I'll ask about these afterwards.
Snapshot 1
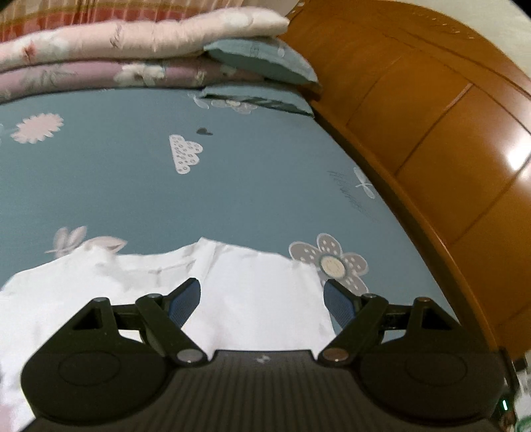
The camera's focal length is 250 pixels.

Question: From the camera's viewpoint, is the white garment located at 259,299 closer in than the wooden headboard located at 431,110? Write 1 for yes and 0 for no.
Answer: 1

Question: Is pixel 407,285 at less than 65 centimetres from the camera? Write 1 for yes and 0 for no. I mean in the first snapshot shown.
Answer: 1

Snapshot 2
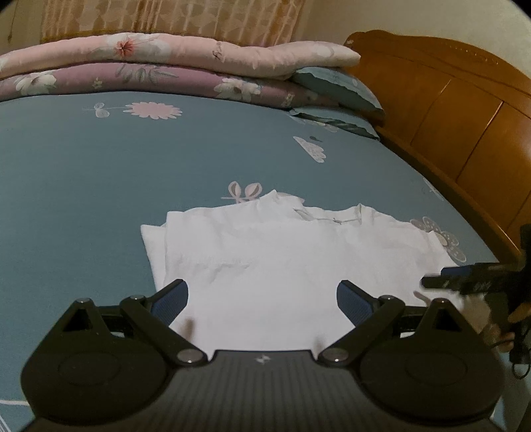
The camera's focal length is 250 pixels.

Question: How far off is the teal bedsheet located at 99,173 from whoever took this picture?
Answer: The depth of the teal bedsheet located at 99,173 is 28.3 centimetres.

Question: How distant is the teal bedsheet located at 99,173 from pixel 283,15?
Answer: The estimated distance from the teal bedsheet located at 99,173 to pixel 283,15 is 218.7 centimetres.

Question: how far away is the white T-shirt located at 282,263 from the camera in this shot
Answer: Looking through the camera, the white T-shirt located at 282,263 is about 25.5 centimetres away.

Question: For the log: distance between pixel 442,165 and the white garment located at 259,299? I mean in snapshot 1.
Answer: The segment joining pixel 442,165 and the white garment located at 259,299 has a length of 55.2 centimetres.

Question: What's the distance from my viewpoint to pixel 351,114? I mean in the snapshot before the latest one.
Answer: The picture puts pixel 351,114 at a depth of 74.3 centimetres.

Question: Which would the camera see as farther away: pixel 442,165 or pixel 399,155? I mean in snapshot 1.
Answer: When pixel 442,165 and pixel 399,155 are compared by camera distance, the farther is pixel 399,155.

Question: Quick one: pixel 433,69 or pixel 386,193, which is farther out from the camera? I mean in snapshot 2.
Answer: When pixel 386,193 and pixel 433,69 are compared by camera distance, the farther is pixel 433,69.

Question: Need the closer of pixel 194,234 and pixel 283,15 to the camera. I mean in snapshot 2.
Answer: Between pixel 283,15 and pixel 194,234, the nearer to the camera turns out to be pixel 194,234.

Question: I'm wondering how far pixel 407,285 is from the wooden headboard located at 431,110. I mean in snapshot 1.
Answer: The distance separating the wooden headboard located at 431,110 and pixel 407,285 is roughly 47.2 centimetres.

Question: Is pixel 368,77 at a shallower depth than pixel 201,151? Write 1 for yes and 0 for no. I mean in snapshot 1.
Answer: 0

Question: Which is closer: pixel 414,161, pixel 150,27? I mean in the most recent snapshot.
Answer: From the camera's viewpoint, the closer of pixel 414,161 and pixel 150,27 is pixel 414,161.

